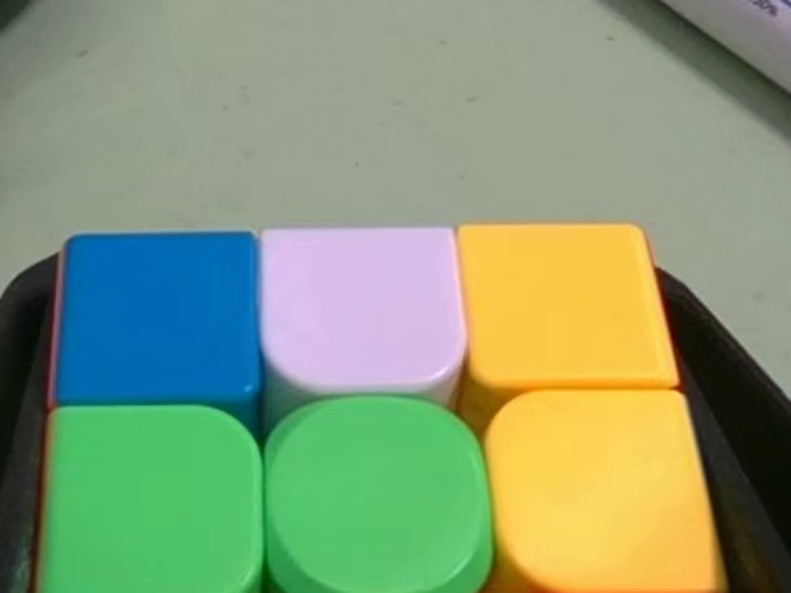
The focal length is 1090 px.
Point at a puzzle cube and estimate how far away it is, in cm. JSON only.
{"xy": [374, 456], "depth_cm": 8.7}
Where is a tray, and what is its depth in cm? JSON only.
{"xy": [321, 48], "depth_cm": 19.0}
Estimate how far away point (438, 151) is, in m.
0.179
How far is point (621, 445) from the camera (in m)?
0.088
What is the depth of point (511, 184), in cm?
17.6
